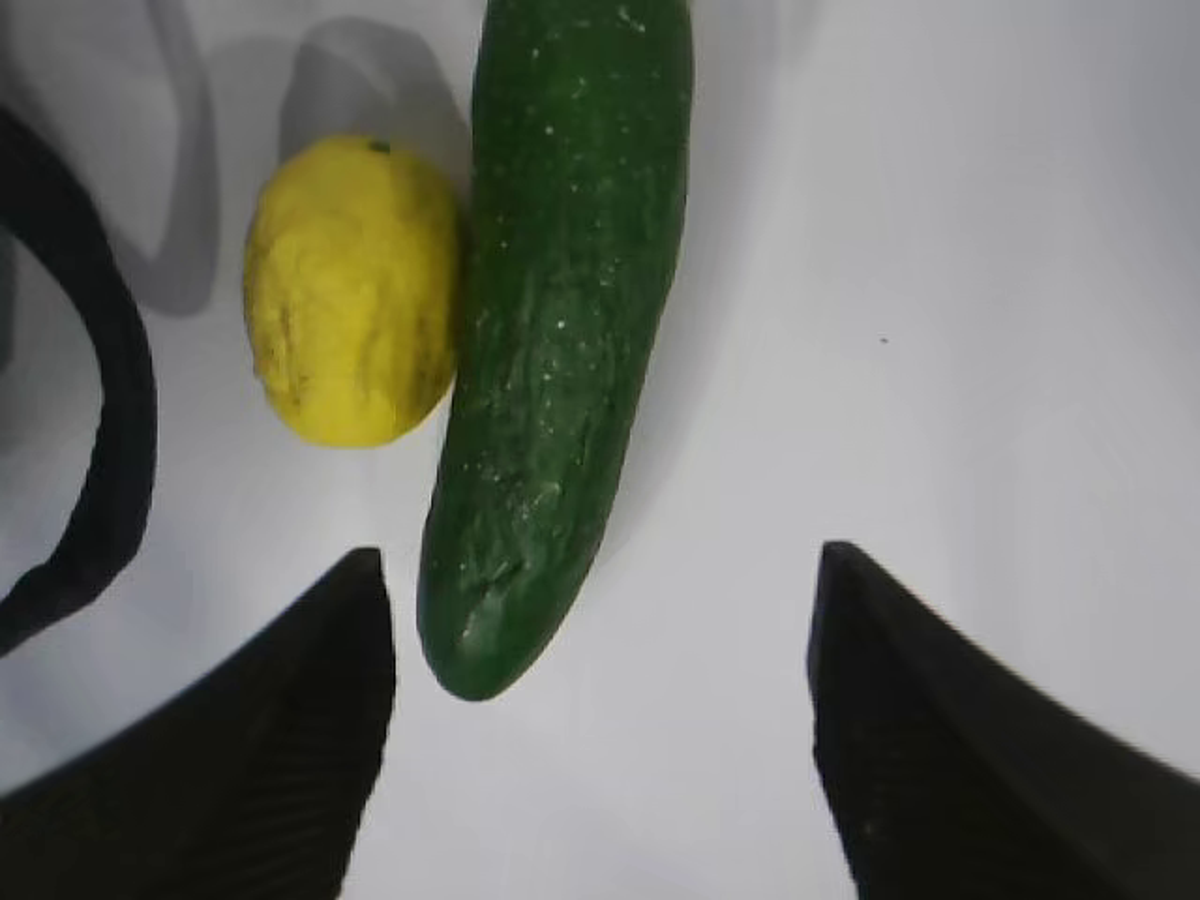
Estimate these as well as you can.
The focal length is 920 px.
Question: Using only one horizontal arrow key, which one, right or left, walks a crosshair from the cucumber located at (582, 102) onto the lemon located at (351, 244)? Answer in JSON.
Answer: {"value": "left"}

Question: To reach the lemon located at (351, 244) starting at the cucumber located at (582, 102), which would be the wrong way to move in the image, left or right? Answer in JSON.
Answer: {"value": "right"}

